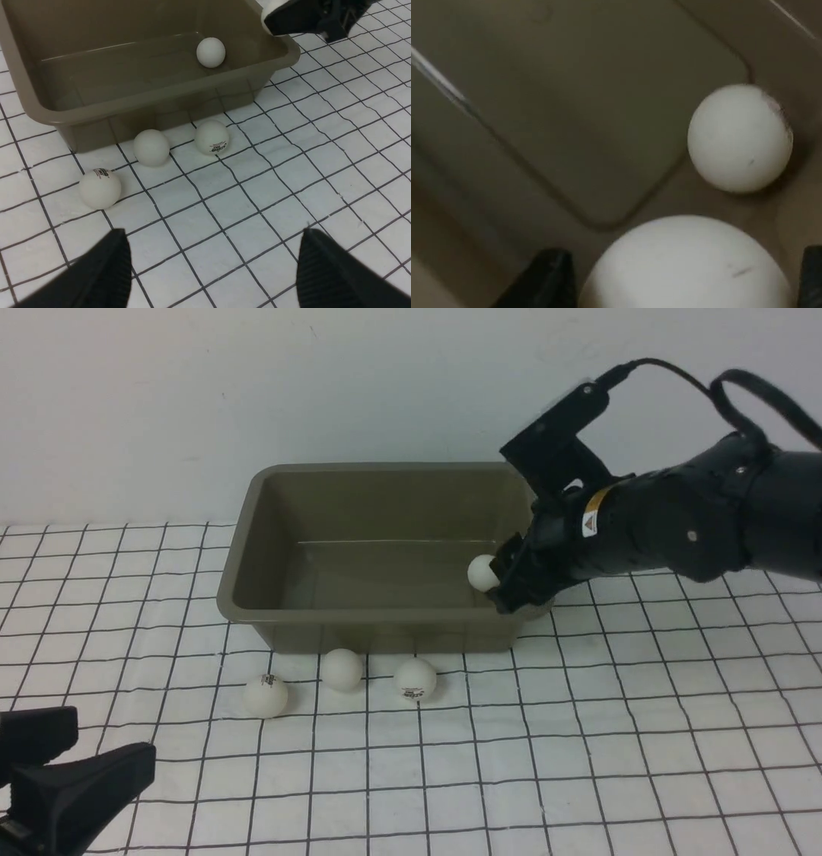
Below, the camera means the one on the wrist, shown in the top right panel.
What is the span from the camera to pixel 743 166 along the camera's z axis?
0.241 meters

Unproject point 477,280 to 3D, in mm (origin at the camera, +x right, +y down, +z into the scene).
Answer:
(-47, 43, 233)

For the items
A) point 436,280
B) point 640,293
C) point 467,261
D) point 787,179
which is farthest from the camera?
point 787,179

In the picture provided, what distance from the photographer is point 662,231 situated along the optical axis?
4.50 inches

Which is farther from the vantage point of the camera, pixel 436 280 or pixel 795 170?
pixel 795 170

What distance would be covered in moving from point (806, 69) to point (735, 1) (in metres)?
0.044

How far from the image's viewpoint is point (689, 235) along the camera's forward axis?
11.2cm

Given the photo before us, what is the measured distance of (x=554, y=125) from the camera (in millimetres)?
264

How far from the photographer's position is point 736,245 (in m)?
0.112

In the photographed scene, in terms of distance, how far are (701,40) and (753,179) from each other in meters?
0.073

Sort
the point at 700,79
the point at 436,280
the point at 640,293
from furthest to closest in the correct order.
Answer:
the point at 700,79 > the point at 436,280 > the point at 640,293

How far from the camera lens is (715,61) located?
11.11 inches

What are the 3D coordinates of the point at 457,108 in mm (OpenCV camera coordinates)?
(-61, -18, 262)

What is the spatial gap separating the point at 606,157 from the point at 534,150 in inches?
1.10

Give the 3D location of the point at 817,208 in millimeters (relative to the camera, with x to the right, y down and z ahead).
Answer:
(66, 18, 214)

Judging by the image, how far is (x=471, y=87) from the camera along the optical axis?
26.6cm

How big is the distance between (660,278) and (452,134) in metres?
0.170

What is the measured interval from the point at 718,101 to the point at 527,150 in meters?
0.076

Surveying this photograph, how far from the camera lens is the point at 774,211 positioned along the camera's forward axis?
25.0 centimetres

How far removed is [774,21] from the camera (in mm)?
294

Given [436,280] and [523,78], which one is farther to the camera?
[523,78]

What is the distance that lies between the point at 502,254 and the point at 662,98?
88 mm

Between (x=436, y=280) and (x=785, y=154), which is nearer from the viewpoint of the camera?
(x=436, y=280)
